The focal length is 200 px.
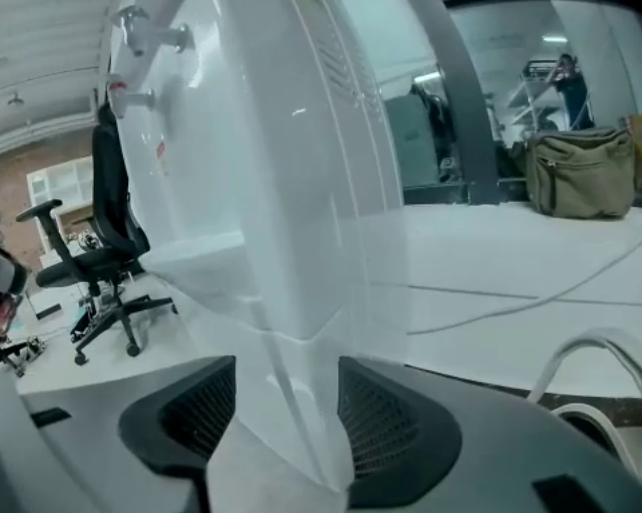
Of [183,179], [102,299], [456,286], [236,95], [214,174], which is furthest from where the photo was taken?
[102,299]

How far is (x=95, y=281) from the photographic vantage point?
0.625 metres

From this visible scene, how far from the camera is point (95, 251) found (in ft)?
1.822

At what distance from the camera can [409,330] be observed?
0.393 metres

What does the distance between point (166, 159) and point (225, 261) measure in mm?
178

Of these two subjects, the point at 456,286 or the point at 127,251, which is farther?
the point at 127,251

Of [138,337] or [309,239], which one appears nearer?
[309,239]

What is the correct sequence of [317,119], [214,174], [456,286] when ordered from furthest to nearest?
[456,286] → [214,174] → [317,119]

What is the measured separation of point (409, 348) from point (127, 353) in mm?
1092

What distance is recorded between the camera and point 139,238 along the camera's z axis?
2.511 ft

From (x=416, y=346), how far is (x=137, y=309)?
1.349m

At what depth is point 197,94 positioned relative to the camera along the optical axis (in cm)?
11.2

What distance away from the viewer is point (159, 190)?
0.712ft

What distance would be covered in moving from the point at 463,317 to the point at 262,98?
1.360 feet

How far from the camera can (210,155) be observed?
0.425 feet

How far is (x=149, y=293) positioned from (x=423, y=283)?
6.793 ft

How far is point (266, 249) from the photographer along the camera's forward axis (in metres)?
0.097

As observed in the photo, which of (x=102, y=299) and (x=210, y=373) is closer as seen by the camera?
(x=210, y=373)

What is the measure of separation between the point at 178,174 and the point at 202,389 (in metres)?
0.206

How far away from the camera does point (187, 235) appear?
20.8 centimetres

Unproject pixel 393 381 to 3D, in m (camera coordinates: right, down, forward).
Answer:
(0.033, 0.053, 0.078)

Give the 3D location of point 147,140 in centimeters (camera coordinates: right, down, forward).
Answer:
(-23.5, -16.8, 19.4)

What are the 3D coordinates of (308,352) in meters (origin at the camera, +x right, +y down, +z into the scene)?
(-0.007, 0.063, 0.124)
